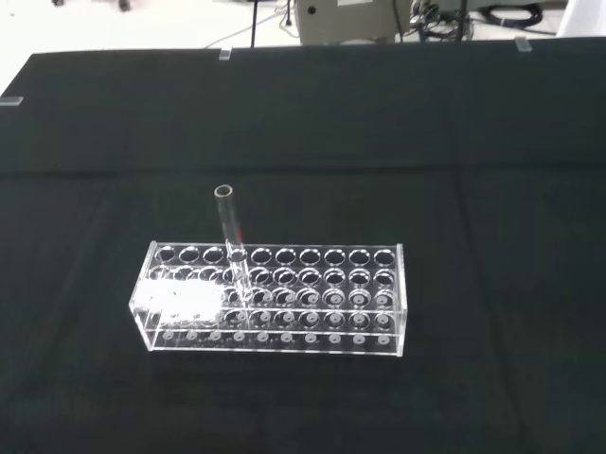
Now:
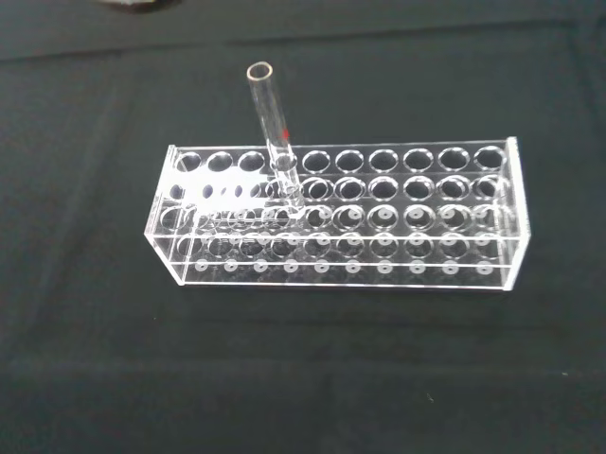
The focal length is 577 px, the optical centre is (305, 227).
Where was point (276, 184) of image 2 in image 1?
[230, 272]
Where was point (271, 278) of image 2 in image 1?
[223, 345]
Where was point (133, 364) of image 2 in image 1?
[108, 410]
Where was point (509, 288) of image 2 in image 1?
[400, 354]
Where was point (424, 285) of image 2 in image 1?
[339, 351]
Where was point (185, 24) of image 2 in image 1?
[165, 152]
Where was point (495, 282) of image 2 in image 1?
[391, 349]
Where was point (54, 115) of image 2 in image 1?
[54, 217]
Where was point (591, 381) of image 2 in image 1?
[455, 422]
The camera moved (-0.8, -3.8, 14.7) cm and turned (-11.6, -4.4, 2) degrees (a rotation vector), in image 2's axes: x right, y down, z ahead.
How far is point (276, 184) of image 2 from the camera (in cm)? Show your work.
Same point in image 1: (230, 272)
Lens distortion: small
With the camera's turn undone = (230, 272) rotated by (11.6, 4.4, -2) degrees = (274, 157)
Disparity in y = 157 − 184 = -27 px
Pixels from centre = 157 − 227 = -70 px
Depth = (focal length × move down − pixels from centre × move ahead) / disparity = (577 × (-3.8) − (-70) × 14.7) / (-27) = (-2192.6 − (-1029)) / (-27) = -1163.6 / (-27) = 43.1 cm
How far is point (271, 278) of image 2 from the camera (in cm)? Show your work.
Same point in image 1: (223, 345)
Lens distortion: small
With the camera's turn undone = (223, 345) rotated by (11.6, 4.4, -2) degrees = (271, 228)
Disparity in y = 228 − 278 = -50 px
Pixels from centre = 228 − 227 = 1 px
Depth = (focal length × move down − pixels from centre × move ahead) / disparity = (577 × (-3.8) − 1 × 14.7) / (-50) = (-2192.6 − 14.7) / (-50) = -2207.3 / (-50) = 44.1 cm
